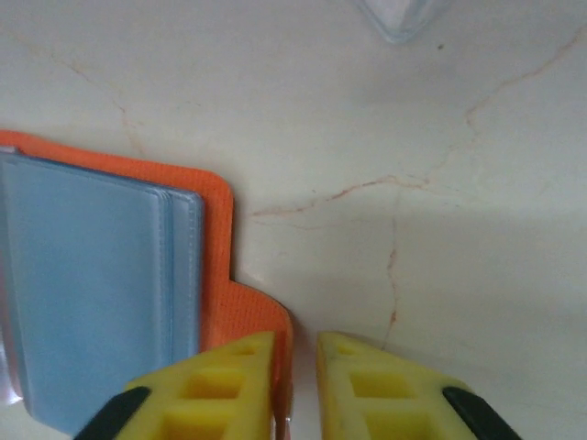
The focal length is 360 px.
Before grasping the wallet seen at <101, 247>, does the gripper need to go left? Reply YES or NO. YES
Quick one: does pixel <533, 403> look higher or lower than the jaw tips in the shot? lower
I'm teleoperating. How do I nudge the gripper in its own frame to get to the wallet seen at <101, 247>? 5.4 cm left, 2.1 cm up and 1.6 cm forward
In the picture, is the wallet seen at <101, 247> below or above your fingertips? above
